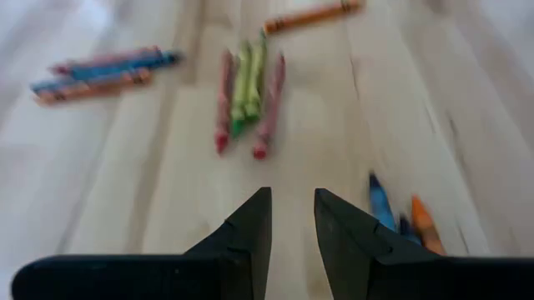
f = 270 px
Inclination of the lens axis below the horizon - 58°
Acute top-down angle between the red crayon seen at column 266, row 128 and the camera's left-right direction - 78°
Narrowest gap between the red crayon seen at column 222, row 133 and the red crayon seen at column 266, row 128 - 0.7 inches
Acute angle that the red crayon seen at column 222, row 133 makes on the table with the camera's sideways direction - 88°
